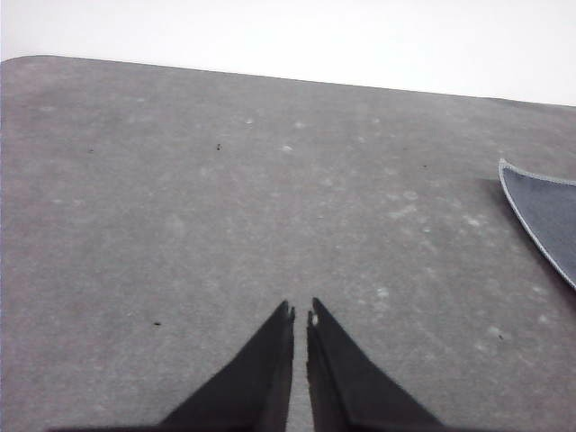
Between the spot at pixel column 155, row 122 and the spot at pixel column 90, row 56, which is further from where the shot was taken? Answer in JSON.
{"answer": "spot at pixel column 90, row 56"}
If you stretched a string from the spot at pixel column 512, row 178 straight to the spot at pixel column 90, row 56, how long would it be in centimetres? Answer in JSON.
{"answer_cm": 65.2}
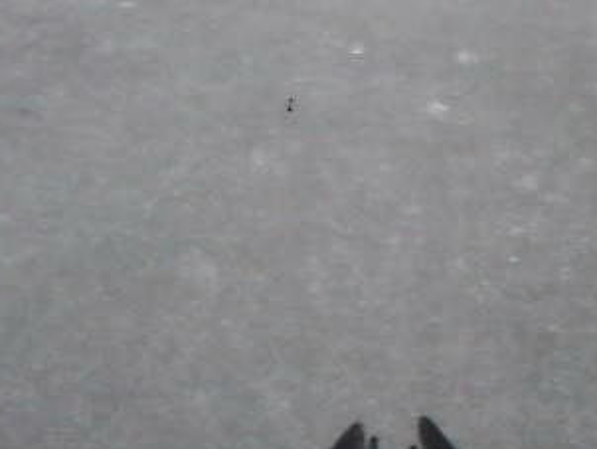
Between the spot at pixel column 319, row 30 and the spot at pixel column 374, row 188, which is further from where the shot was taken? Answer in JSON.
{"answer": "spot at pixel column 319, row 30"}
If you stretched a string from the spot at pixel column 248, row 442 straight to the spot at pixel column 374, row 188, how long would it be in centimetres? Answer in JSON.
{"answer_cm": 16.2}
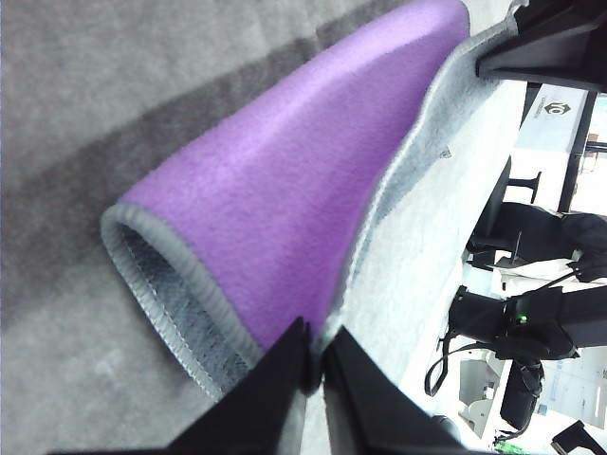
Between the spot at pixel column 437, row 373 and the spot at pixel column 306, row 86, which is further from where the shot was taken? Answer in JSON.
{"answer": "spot at pixel column 437, row 373"}
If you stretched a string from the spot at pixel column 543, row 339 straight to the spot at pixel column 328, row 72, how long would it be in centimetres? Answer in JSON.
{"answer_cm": 42.8}
